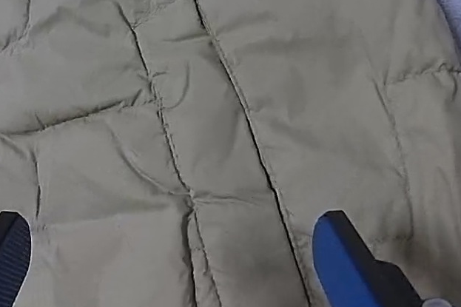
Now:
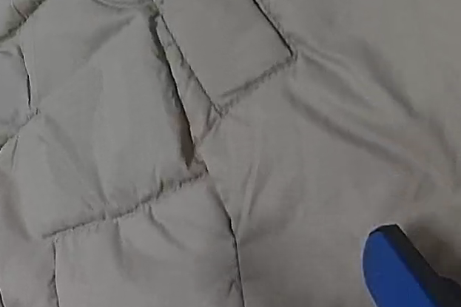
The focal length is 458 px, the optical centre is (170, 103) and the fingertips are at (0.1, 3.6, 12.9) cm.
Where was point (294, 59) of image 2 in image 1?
out of view
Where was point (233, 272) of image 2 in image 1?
out of view
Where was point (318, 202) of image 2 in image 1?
out of view
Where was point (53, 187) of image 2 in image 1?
out of view
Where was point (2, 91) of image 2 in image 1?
[8, 187]
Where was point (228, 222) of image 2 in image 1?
out of view
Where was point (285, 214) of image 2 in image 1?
out of view
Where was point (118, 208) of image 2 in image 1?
out of view
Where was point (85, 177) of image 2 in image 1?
out of view
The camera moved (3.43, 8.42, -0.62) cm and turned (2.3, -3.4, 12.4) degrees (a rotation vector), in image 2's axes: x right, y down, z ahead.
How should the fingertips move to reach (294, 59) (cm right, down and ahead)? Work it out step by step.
Match in image 1: out of view, so can't triangulate
Depth ≈ 14.9 cm
Right of the camera ≈ 4.2 cm
Down from the camera ≈ -1.5 cm
Offset = (right, down, depth) - fingertips = (4.2, -1.5, 14.9) - (0.1, 3.6, 12.9) = (4.1, -5.1, 2.0) cm
Between the fingers? no
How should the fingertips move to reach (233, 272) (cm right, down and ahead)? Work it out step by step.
Match in image 1: out of view, so can't triangulate
Depth ≈ 14.8 cm
Right of the camera ≈ 2.2 cm
Down from the camera ≈ 5.8 cm
Offset = (right, down, depth) - fingertips = (2.2, 5.8, 14.8) - (0.1, 3.6, 12.9) = (2.1, 2.2, 1.9) cm
Between the fingers? no
